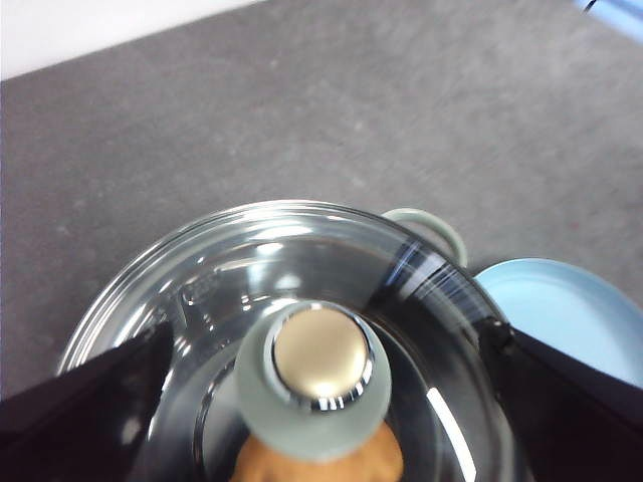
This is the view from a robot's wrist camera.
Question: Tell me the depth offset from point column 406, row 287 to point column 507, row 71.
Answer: 352 mm

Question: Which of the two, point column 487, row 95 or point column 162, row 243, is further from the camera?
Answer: Point column 487, row 95

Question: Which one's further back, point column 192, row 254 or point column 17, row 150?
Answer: Point column 17, row 150

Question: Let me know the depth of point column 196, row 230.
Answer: 275 mm

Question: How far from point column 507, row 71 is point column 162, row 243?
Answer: 574 mm

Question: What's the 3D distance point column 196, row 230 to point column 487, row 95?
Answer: 487 mm

